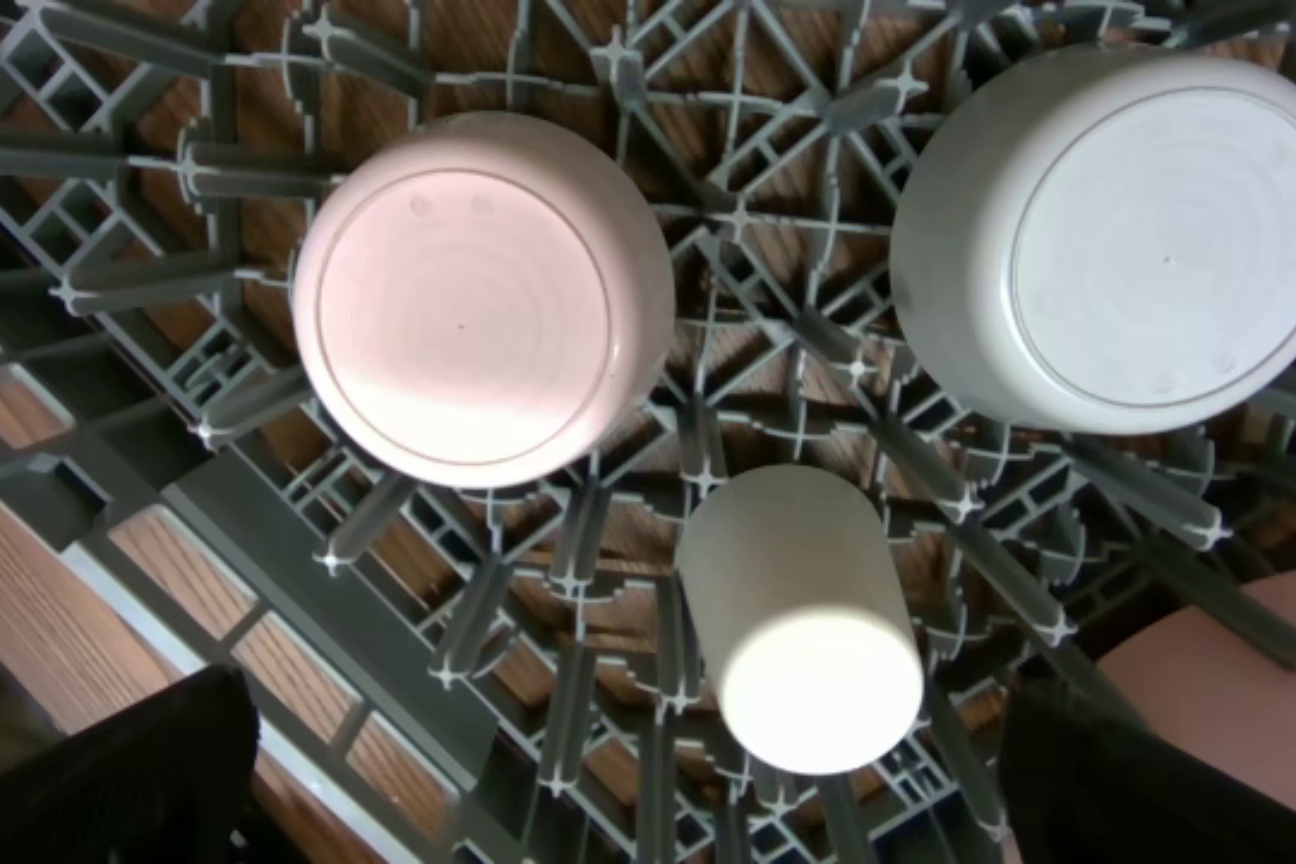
Shifting the cup at pixel (805, 649) onto where the pink bowl at pixel (481, 286) is means going, along the camera's axes, 8.7 cm left, 9.7 cm up and 0.4 cm back.
Since the grey-white bowl at pixel (1131, 229) won't move, the pink bowl at pixel (481, 286) must go to the right in the image to meet it.
In image terms, the vertical direction the cup must move to reach the grey-white bowl at pixel (1131, 229) is up.
